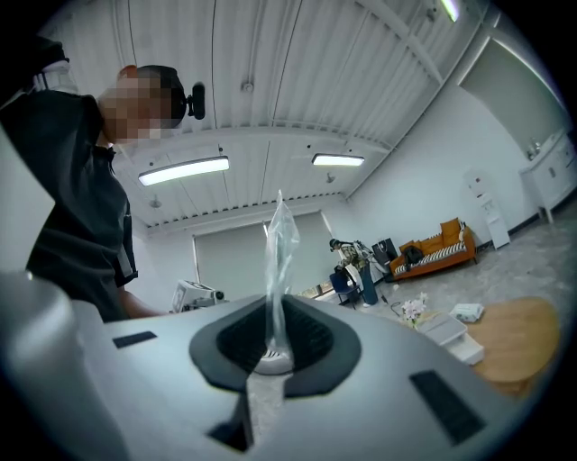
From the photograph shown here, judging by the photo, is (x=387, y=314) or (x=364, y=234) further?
(x=364, y=234)

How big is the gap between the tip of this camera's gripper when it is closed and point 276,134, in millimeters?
2053

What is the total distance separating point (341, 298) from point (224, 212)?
11.235ft

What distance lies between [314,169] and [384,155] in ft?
6.152

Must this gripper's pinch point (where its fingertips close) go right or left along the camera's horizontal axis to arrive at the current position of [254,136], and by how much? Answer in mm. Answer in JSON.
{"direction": "left", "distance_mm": 345}

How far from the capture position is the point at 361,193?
12.265 feet

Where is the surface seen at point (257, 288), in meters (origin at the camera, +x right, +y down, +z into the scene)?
(-0.538, 1.329, 2.906)

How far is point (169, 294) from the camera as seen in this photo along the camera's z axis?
2278 millimetres

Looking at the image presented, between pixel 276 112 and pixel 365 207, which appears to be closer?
pixel 276 112

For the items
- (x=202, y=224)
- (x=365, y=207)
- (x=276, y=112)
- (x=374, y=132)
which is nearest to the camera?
(x=276, y=112)

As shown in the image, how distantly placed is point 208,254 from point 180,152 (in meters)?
2.223

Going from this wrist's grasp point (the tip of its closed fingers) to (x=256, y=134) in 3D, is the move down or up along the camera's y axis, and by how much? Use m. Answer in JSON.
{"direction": "up", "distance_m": 1.310}

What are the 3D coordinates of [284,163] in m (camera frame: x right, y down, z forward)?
(0.060, -1.251, 2.401)

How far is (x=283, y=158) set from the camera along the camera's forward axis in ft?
7.543

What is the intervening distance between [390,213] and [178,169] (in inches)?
175.57

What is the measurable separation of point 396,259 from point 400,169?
7.013 feet

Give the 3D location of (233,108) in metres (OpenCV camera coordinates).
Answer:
(-0.580, -1.468, 1.263)

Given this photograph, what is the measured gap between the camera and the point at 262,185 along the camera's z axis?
109.65 inches

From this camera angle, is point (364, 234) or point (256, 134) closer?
point (256, 134)

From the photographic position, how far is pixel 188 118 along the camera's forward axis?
1152 mm

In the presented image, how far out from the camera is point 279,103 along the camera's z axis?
53.75 inches

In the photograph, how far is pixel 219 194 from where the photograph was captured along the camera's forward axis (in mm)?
2622

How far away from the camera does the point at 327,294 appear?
119.68 inches

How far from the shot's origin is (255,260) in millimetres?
3136

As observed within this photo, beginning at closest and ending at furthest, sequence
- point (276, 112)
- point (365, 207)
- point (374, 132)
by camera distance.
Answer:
point (276, 112), point (374, 132), point (365, 207)

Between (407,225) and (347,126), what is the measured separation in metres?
2.645

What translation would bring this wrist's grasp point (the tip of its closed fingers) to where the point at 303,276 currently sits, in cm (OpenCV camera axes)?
(55.3, 111.2, 312.8)
